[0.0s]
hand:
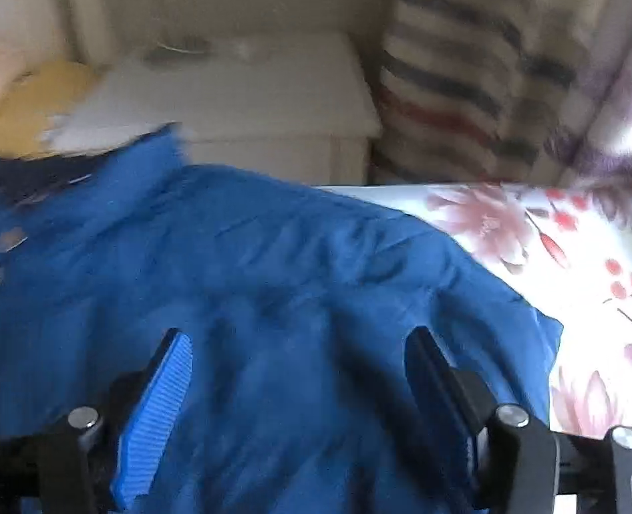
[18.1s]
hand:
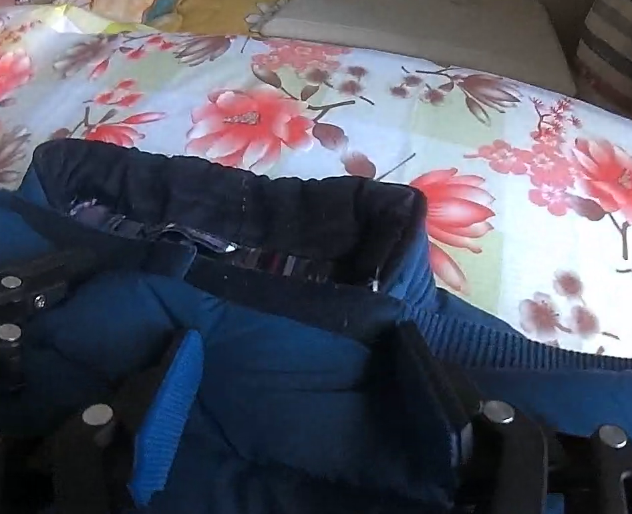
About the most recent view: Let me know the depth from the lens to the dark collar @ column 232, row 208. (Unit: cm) About 17.8 cm.
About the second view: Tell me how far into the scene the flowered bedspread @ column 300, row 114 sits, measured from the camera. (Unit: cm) About 24.0 cm.
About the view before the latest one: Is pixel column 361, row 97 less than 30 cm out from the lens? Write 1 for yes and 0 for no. 0
